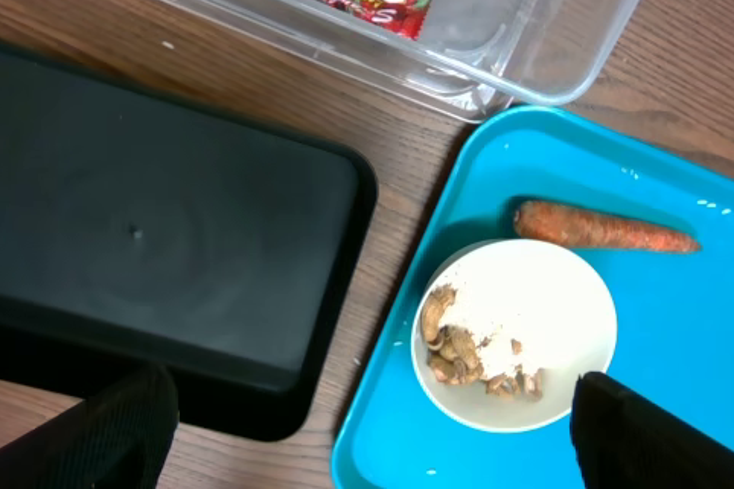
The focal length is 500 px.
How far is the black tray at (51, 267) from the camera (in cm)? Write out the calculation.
Actual size ≈ 18.7 cm
Edge pixels: (44, 387), (136, 90)
Apparent size = sqrt((136 - 44)^2 + (387 - 90)^2) = 311 px
Distance from the camera = focal length * actual size / apparent size = 500 * 18.7 / 311 = 30.1 cm
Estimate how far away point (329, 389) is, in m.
0.340
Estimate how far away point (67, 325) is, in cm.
31.8
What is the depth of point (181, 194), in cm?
30.4
